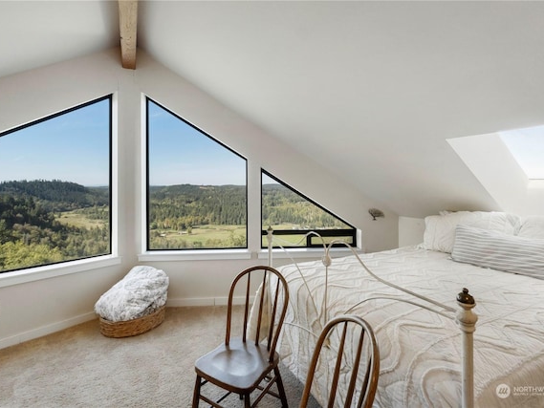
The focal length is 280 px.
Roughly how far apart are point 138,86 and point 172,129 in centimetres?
55

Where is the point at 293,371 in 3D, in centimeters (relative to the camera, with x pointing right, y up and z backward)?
(13, -105, -176)

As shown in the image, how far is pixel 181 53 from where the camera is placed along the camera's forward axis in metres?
2.59

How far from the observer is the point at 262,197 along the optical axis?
11.0ft

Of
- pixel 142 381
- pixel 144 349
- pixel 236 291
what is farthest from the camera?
pixel 236 291

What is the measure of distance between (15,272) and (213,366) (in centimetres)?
212

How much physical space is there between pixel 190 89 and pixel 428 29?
97.9 inches

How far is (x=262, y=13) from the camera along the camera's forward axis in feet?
5.40

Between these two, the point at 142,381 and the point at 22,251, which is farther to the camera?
the point at 22,251

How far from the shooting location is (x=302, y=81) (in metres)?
2.07

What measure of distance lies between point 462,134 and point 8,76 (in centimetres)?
355

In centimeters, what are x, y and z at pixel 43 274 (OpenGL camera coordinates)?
(-201, -62, -239)

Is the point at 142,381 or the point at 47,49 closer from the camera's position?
the point at 142,381

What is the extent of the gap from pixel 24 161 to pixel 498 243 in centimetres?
396

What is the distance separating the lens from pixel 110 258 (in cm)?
281

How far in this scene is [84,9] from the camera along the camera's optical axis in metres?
2.03

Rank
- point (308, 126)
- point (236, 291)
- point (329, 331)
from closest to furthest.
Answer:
point (329, 331) < point (308, 126) < point (236, 291)

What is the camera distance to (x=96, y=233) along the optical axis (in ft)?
9.34

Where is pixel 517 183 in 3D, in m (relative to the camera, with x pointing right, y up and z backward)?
(2.09, 0.17, -2.48)

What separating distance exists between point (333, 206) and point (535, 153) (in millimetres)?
1816

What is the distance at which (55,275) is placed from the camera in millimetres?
2464

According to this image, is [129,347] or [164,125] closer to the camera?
[129,347]

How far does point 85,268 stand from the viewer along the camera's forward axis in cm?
263
